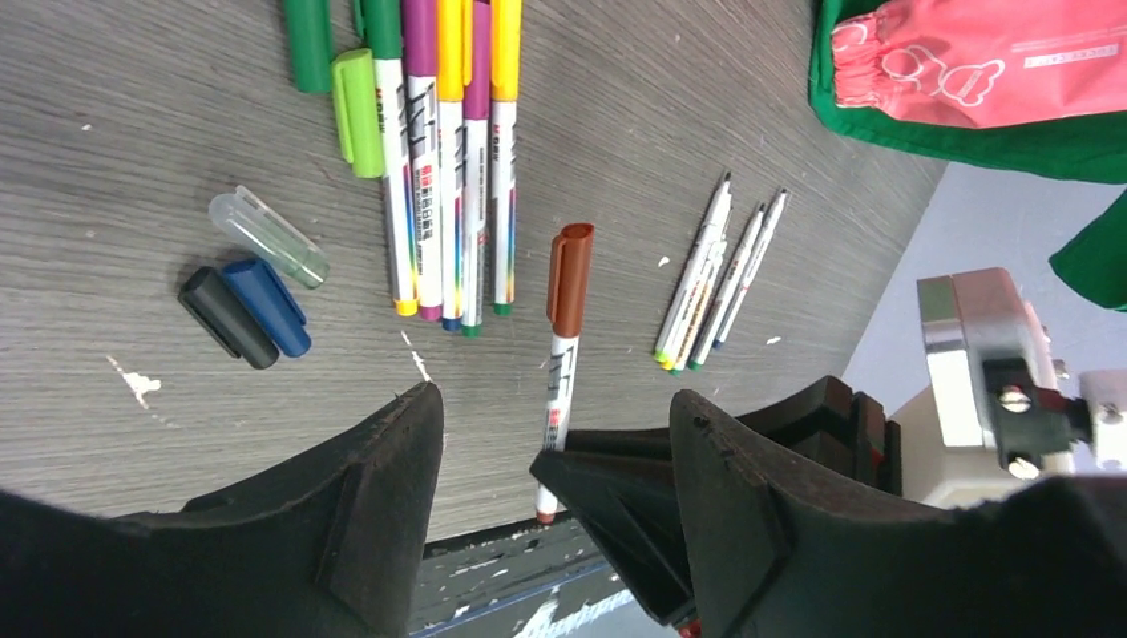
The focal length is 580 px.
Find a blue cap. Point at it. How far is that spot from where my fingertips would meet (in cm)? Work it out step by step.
Where the fingertips would meet: at (553, 391), depth ≈ 14.9 cm
Blue cap: at (251, 278), depth ≈ 19.0 cm
Forward = object depth − fingertip depth = 19.0 − 14.9 = 4.1 cm
Right of the fingertips ≈ -10.1 cm
Down from the fingertips ≈ -3.3 cm
Straight-line distance = √(forward² + right² + down²) = √(4.1² + (-10.1)² + (-3.3)²) = 11.4 cm
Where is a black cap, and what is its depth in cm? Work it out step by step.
Location: (209, 299)
Edge pixels: (191, 278), (269, 364)
Apparent span = √((269 − 191)² + (364 − 278)²) = 116 px
Real span ≈ 4.0 cm
Depth = focal length × real span ÷ apparent span = 580 × 4.0 ÷ 116 = 20.0 cm
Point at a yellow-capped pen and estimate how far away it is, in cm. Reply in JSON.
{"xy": [507, 172], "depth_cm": 24.5}
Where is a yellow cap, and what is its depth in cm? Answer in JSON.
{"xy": [507, 92], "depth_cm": 22.8}
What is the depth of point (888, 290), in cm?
75.0
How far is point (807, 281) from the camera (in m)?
0.548
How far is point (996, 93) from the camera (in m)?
0.346
